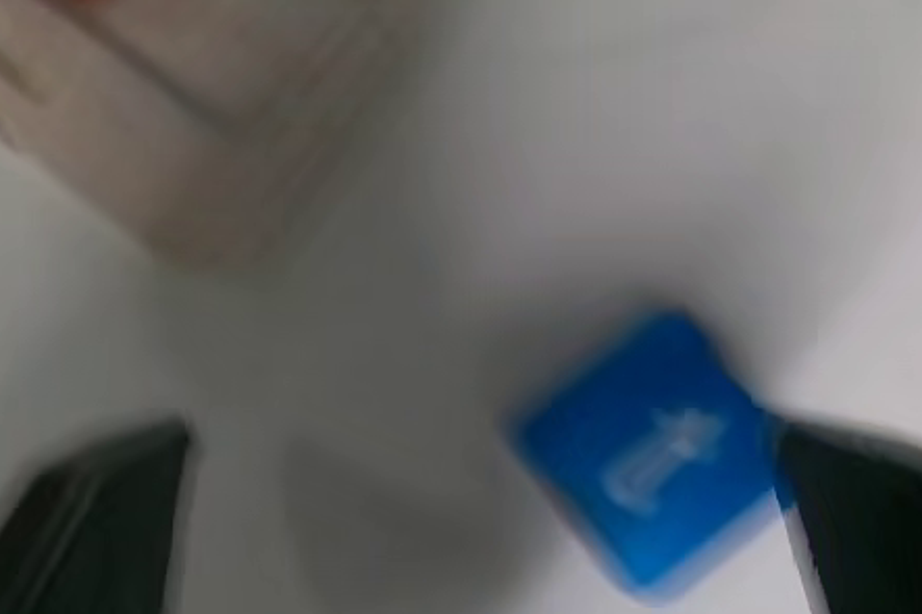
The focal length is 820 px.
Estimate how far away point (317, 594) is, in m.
0.121
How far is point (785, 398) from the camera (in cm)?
12.5
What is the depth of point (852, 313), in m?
0.127
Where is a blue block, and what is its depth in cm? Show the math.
Location: (652, 446)
Edge pixels: (589, 366), (721, 534)
Size in the image = sqrt((721 - 589)^2 + (534 - 366)^2) = 214 px
Real size ≈ 2.9 cm
Depth = focal length * real size / size in the image = 820 * 2.9 / 214 = 11.1 cm
